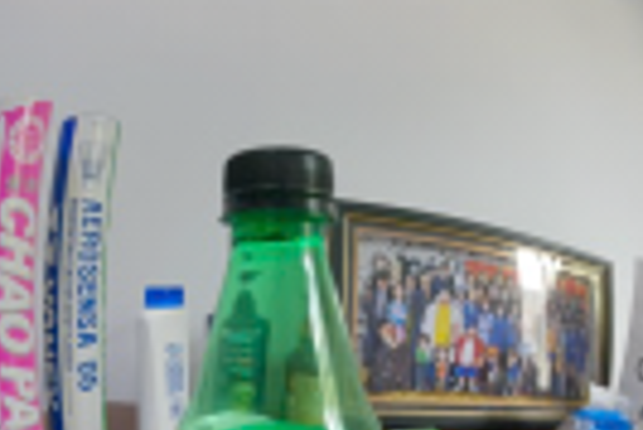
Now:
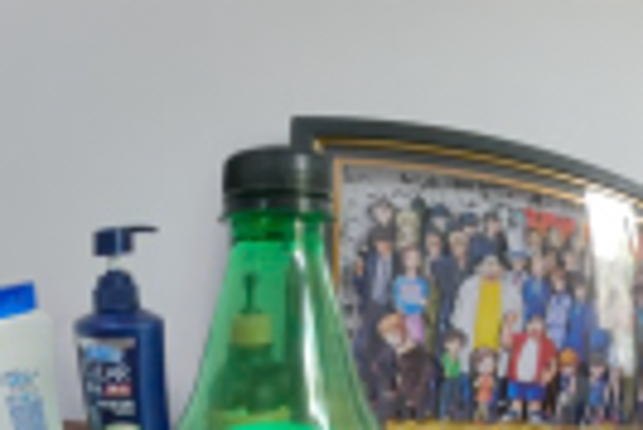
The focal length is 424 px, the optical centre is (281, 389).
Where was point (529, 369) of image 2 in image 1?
[468, 358]
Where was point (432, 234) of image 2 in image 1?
[409, 276]
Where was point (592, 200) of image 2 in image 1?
[515, 252]
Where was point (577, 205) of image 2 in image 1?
[499, 256]
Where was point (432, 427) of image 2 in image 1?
[411, 394]
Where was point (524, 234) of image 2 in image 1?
[464, 276]
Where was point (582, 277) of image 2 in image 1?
[501, 302]
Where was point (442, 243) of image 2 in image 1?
[415, 282]
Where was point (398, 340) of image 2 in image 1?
[391, 340]
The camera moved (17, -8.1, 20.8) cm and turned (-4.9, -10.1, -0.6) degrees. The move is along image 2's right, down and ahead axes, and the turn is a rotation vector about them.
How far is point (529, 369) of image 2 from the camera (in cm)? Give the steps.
Match in image 1: (468, 358)
Lens distortion: too large to triangulate
Estimated depth: about 37.6 cm
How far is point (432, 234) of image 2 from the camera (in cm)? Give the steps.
Match in image 1: (409, 276)
Lens distortion: too large to triangulate
Estimated depth: about 36.6 cm
